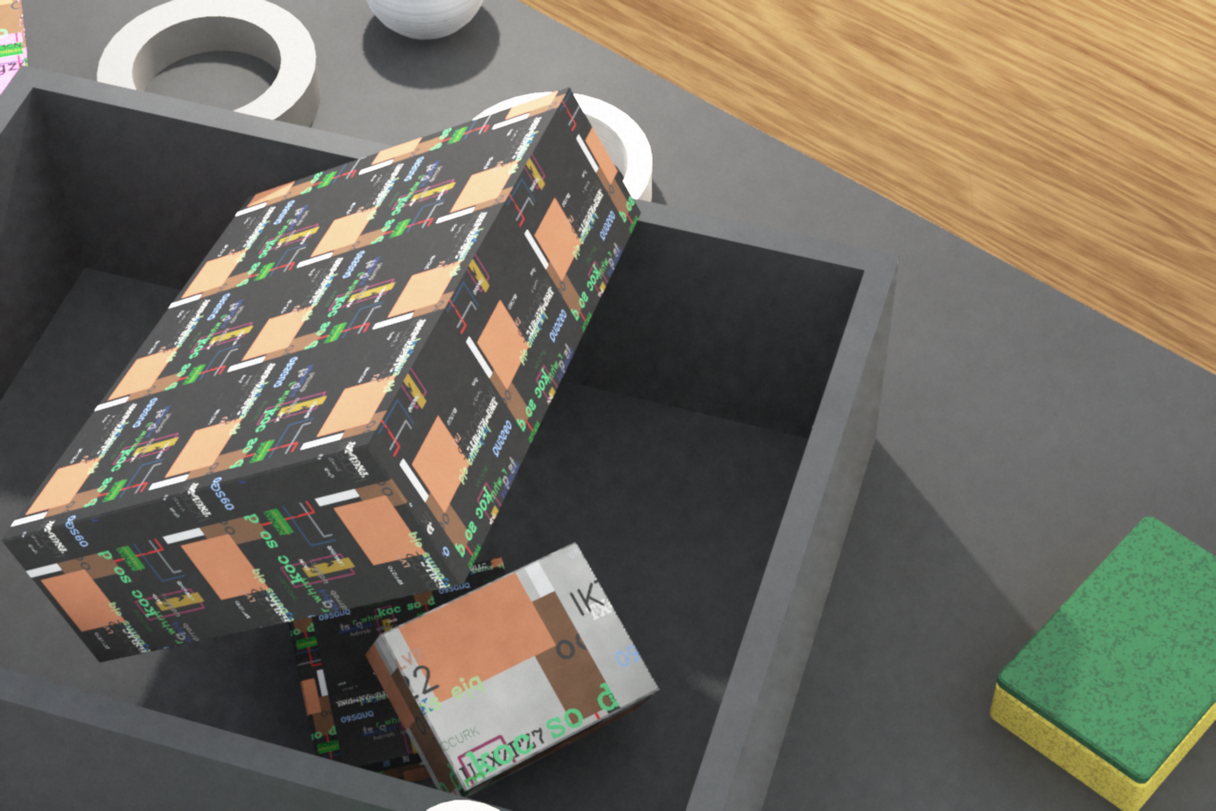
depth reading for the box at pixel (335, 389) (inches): 30.0
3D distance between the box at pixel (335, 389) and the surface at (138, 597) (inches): 4.4
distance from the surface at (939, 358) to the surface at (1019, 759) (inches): 8.4
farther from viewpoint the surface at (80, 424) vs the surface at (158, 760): surface at (80, 424)
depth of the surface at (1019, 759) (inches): 35.2
